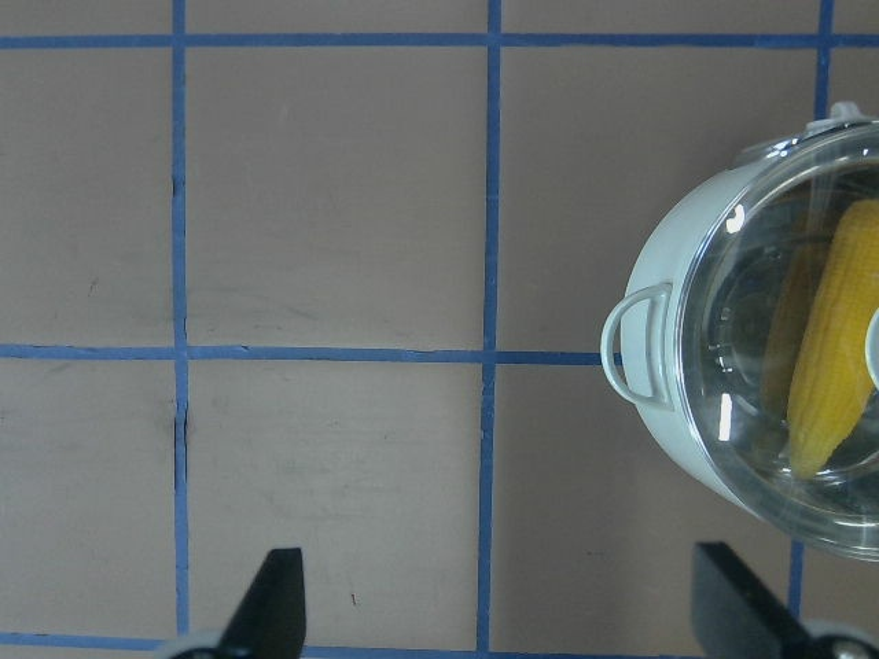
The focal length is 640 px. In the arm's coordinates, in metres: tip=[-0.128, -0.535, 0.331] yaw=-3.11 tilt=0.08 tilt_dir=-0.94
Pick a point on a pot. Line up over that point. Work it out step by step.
Pot: pixel (694, 321)
Where the gripper would land: (478, 388)
Gap right in the picture ≈ 0.120 m
Gap up in the picture ≈ 0.054 m
Picture right, in the arm's axes = (cos(yaw), sin(yaw)) = (cos(-3.11), sin(-3.11)) = (-1.000, -0.032)
Picture up, in the arm's axes = (-sin(yaw), cos(yaw)) = (0.032, -1.000)
Move = gap right × picture right + gap up × picture up = 0.120 × (-1.000, -0.032) + 0.054 × (0.032, -1.000) = (-0.118, -0.058) m
Goal = tip + move = (-0.128, -0.535) + (-0.118, -0.058) = (-0.246, -0.593) m
Length of the move = √((-0.118)² + (-0.058)²) = 0.131 m
Lined up before the move (within 0.02 m)? 0.131 ≥ 0.02, so no
